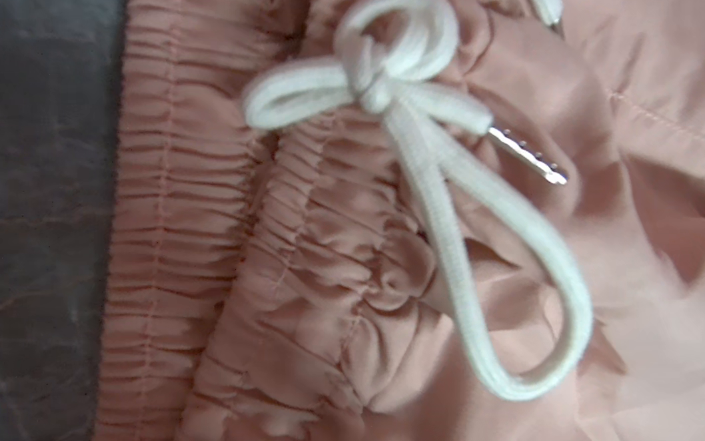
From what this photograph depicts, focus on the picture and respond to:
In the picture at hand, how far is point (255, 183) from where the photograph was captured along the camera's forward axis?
0.332 ft

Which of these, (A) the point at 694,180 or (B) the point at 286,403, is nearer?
(B) the point at 286,403

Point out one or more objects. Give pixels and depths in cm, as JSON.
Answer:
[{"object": "white drawstring", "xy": [417, 119], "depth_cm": 8.9}, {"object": "waistband", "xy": [210, 306], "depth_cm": 9.9}]

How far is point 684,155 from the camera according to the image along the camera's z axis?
0.561 feet

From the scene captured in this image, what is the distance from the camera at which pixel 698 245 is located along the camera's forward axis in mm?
134

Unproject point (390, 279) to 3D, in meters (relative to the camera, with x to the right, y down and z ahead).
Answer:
(0.007, 0.012, 0.097)

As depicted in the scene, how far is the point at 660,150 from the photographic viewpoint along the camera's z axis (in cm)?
16.6

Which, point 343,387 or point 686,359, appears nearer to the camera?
point 343,387

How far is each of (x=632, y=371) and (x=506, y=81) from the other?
0.092 meters

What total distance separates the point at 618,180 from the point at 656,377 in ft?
0.236

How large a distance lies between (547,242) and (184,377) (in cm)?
8.3

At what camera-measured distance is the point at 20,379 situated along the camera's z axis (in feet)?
0.271

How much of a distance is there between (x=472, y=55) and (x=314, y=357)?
0.225 ft

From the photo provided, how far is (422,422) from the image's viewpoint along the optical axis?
101mm

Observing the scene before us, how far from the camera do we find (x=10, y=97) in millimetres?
83

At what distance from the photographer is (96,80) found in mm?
91

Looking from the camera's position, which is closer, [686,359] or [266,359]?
[266,359]

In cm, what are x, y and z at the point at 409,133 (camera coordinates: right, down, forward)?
(1.0, -1.4, 8.9)
